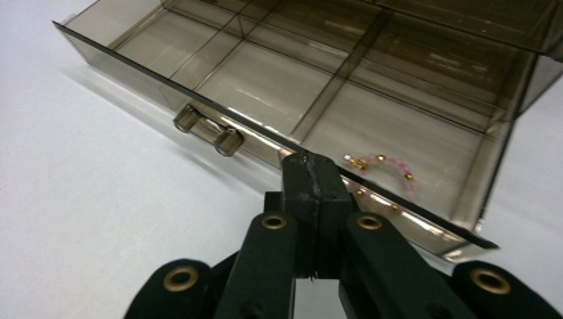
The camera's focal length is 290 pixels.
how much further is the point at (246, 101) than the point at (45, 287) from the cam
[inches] Roughly 1.7 inches.
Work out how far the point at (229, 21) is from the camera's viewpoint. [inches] Close to 7.7 inches.
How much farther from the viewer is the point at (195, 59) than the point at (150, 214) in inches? Roughly 2.0 inches farther from the camera.
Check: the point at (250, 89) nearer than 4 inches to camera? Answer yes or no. No.
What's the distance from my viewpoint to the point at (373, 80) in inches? 6.3 inches, roughly.
